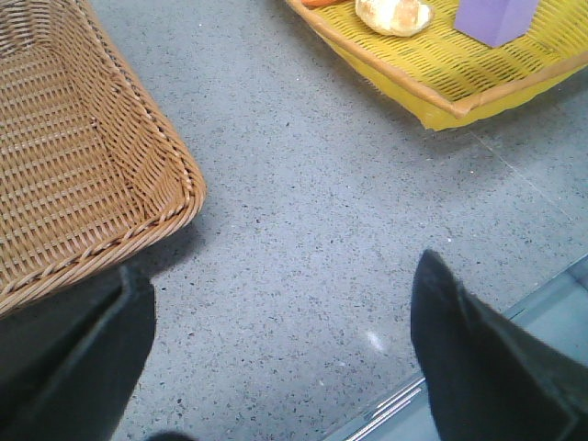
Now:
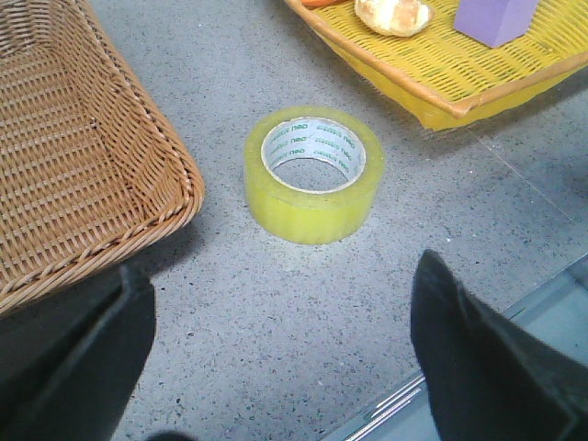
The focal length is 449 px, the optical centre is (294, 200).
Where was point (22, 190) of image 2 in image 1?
[22, 190]
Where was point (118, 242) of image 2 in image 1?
[119, 241]
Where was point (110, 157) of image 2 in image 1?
[111, 157]
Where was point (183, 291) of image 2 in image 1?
[184, 291]
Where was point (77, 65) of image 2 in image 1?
[77, 65]
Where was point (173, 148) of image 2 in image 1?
[173, 148]
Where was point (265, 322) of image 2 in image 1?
[265, 323]
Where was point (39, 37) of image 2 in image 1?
[40, 36]
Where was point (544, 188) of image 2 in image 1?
[545, 188]
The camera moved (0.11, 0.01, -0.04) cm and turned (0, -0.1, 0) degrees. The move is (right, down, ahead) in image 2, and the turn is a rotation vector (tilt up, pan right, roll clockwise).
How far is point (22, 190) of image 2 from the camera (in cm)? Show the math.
Match in image 1: (22, 190)
Lens distortion: small
Corrected for the turn = (22, 190) rotated by (0, 0.1, 0) degrees = (23, 190)
Disparity in x = 23 - 22 = 1 px, too small to triangulate
Depth by eye ~ 35.2 cm
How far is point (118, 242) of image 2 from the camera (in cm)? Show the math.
Match in image 1: (119, 241)
Lens distortion: small
Corrected for the turn = (119, 241) rotated by (0, 0.1, 0) degrees = (120, 241)
Disparity in x = 120 - 118 = 2 px, too small to triangulate
Depth by eye ~ 27.3 cm
